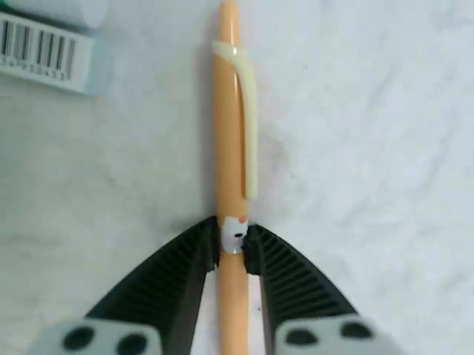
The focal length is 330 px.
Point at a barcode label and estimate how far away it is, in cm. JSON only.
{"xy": [44, 48], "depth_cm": 10.6}
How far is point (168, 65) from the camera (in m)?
0.12
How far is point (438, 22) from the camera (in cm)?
11.6
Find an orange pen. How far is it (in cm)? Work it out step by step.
Position in the image: (230, 133)
Edges: (216, 178), (256, 176)
Size in the image = sqrt((256 - 216)^2 + (178 - 176)^2) = 40 px
True size ≈ 1.5 cm
Distance = focal length * true size / size in the image = 330 * 1.5 / 40 = 12.4 cm
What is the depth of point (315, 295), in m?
0.09
